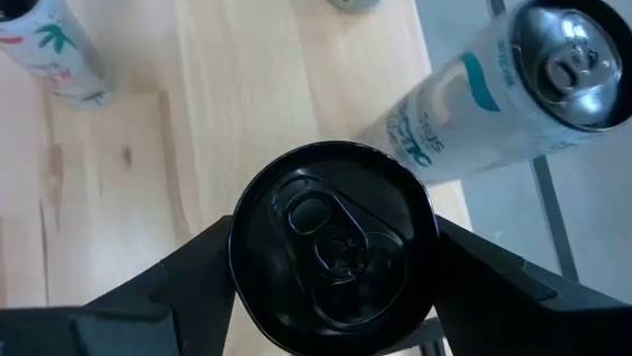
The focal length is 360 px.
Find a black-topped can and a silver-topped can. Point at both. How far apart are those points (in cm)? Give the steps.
Black-topped can: pixel (332, 248), depth: about 8.9 cm
Silver-topped can: pixel (505, 76), depth: about 12.1 cm
Gap in the image plane: about 8.0 cm
Depth gap = 12.1 - 8.9 = 3.2 cm
Straight-line distance = sqrt(gap in the image plane^2 + depth gap^2) = sqrt(8.0^2 + 3.2^2) = 8.6 cm
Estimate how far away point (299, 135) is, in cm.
26.1
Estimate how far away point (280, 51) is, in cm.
27.2
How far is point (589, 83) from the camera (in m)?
0.122
